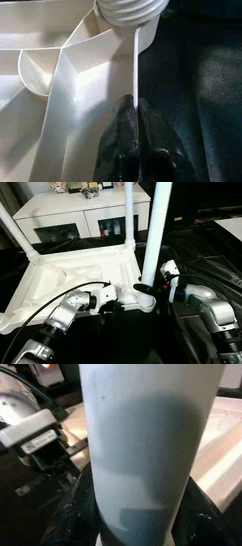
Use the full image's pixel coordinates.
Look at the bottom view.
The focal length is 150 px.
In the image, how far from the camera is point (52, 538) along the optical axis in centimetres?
5.3
